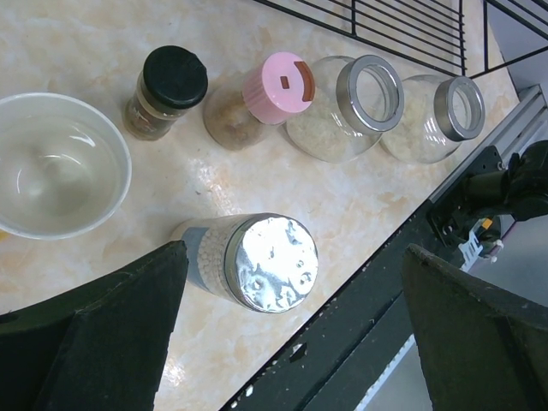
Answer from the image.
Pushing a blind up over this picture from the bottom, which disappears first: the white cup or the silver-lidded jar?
the silver-lidded jar
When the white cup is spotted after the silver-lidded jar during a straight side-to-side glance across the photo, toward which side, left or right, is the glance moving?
left
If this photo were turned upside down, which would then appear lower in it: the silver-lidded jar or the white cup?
the white cup
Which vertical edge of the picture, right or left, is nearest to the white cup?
left
